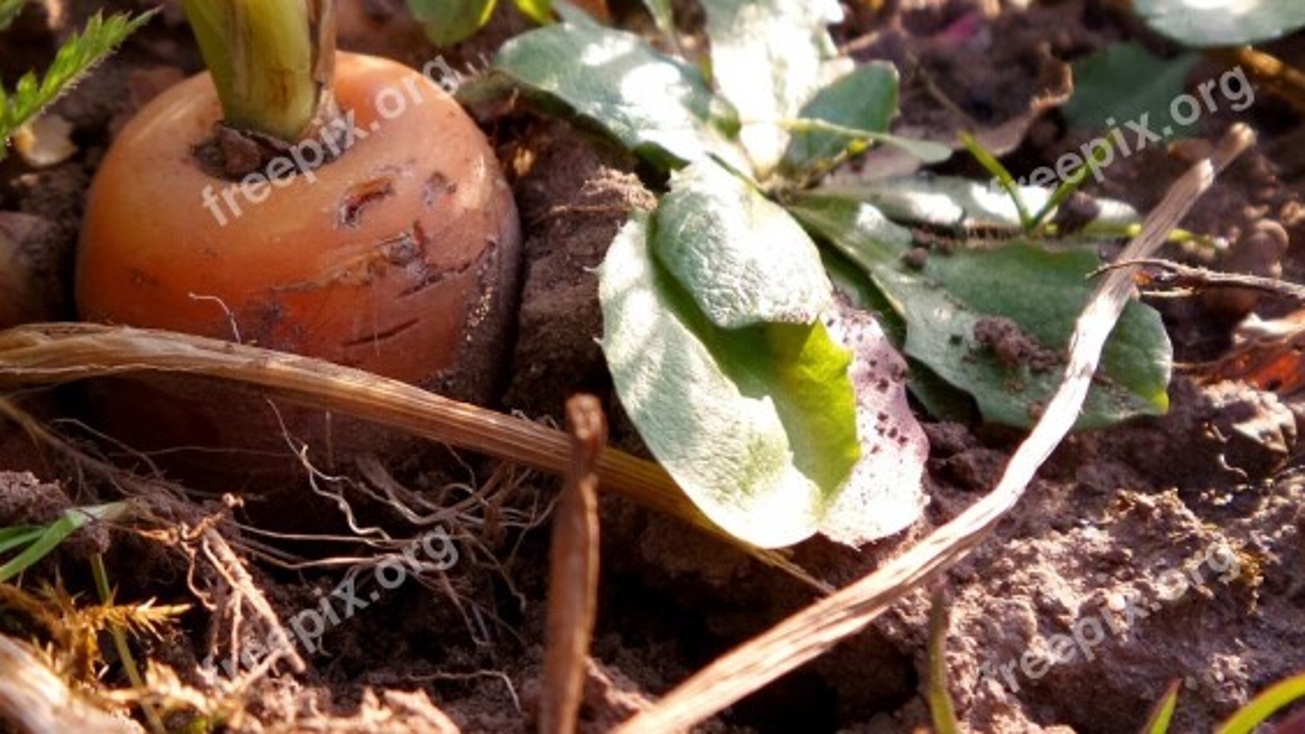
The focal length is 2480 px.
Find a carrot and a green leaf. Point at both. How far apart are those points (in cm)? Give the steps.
Carrot: at (285, 172), depth ≈ 23.2 cm
Green leaf: at (1000, 318), depth ≈ 23.3 cm
Gap in the image plane ≈ 6.8 cm
Depth gap = 23.3 - 23.2 = 0.1 cm
Straight-line distance = √(gap in the image plane² + depth gap²) = √(6.8² + 0.1²) = 6.8 cm
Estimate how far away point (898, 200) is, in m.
0.247
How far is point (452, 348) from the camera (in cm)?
23.3
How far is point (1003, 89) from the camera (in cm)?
28.3
